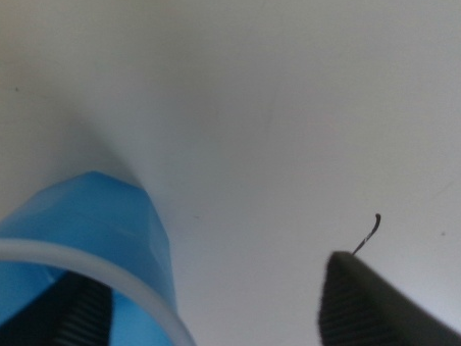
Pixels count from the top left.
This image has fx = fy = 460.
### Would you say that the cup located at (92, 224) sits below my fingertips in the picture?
No.

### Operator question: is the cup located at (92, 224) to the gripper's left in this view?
Yes.

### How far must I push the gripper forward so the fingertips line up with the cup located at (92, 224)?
Roughly 16 millimeters ahead of the tips.

